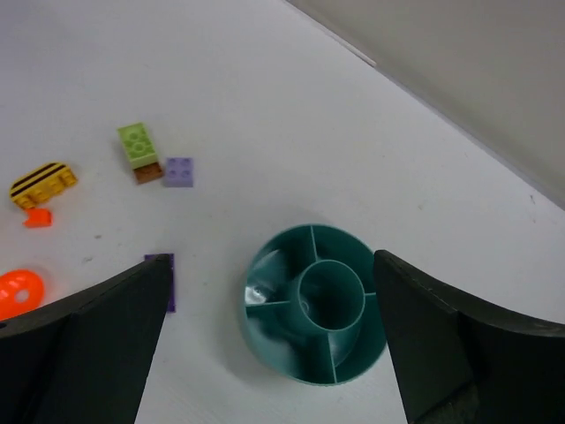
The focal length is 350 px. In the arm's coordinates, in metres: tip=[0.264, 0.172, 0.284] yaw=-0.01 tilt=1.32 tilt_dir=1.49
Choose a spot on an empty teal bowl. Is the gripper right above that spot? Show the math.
Empty teal bowl: pixel (312, 229)
Going straight down, the gripper lands at: (222, 332)
Offset right in the picture ≈ 0.075 m
Offset up in the picture ≈ 0.088 m
Picture right, in the arm's axes = (cos(yaw), sin(yaw)) = (cos(-0.01), sin(-0.01)) = (1.000, -0.010)
Picture up, in the arm's axes = (-sin(yaw), cos(yaw)) = (0.010, 1.000)
Move = offset right · picture right + offset up · picture up = 0.075 · (1.000, -0.010) + 0.088 · (0.010, 1.000) = (0.076, 0.087) m
Goal = tip + move = (0.264, 0.172) + (0.076, 0.087) = (0.340, 0.259) m
Distance to move = √(0.076² + 0.087²) = 0.116 m
Lined up (within 0.02 m)? 0.116 ≥ 0.02, so no
